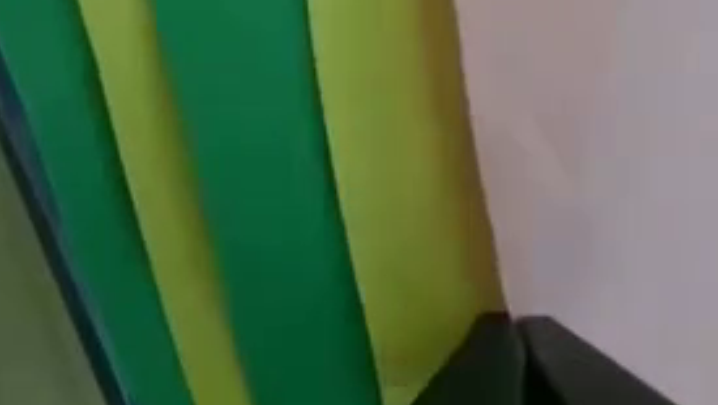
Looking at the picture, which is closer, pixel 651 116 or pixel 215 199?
pixel 215 199

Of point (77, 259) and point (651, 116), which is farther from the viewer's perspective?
point (651, 116)

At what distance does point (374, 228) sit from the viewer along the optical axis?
0.353 feet

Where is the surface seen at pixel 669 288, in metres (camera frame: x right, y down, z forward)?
(0.049, 0.014, 0.129)

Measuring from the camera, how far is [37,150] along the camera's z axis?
0.095 m

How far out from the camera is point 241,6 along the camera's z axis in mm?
97

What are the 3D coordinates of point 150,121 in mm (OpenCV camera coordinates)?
(-23, -9, 97)

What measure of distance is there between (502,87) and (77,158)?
5.3 cm

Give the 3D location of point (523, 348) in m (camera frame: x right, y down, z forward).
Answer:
(0.018, 0.016, 0.093)

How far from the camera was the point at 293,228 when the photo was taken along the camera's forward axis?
0.342 ft

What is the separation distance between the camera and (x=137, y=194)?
9.8 centimetres

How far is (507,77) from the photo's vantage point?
0.111m

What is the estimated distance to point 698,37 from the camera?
124 mm

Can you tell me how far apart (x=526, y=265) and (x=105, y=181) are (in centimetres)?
5.6

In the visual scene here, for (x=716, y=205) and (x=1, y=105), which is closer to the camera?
(x=1, y=105)

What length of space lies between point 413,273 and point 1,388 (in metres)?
0.050

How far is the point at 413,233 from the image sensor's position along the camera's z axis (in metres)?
0.109

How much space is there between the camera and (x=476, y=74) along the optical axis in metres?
0.109

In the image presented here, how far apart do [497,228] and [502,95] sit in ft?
0.059

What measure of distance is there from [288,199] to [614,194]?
49 mm

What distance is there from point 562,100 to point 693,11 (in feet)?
0.088
